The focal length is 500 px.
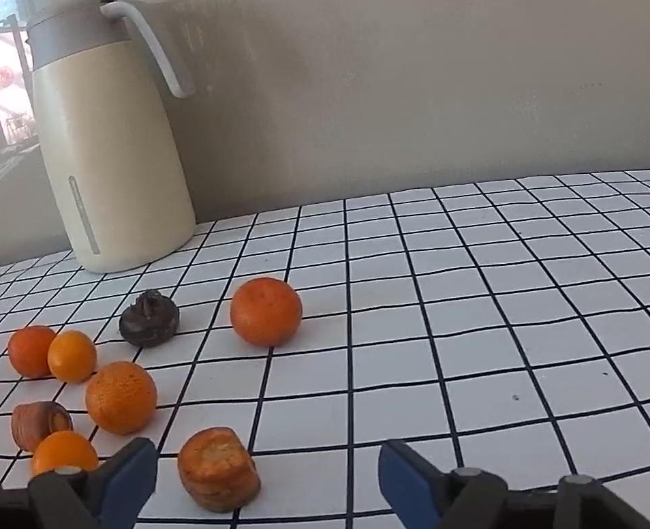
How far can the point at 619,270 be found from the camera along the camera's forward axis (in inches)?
12.71

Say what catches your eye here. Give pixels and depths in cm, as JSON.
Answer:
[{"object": "dark mangosteen", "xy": [148, 319], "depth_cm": 32.4}, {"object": "cream thermos jug", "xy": [107, 138], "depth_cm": 42.8}]

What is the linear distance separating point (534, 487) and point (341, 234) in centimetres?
31.4

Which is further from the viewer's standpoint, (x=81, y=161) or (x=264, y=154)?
(x=264, y=154)

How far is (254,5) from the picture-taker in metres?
0.50

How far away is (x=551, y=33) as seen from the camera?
49.2 centimetres

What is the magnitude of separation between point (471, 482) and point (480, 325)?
8.48 inches

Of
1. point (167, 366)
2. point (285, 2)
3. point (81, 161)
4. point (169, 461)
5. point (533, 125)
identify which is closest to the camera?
point (169, 461)

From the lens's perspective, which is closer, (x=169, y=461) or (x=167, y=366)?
(x=169, y=461)

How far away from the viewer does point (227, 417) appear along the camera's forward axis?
0.25 m

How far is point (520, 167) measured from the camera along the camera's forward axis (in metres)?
0.55

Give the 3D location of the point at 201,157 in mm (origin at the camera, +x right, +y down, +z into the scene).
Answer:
(-139, -125, 566)

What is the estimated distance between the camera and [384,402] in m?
0.24

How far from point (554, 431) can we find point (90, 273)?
45.2cm

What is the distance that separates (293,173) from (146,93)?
0.627 feet

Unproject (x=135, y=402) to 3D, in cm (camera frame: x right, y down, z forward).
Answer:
(-9.6, 6.9, 24.0)

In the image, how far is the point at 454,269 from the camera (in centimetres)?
36.3

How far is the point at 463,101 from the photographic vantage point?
1.738 feet
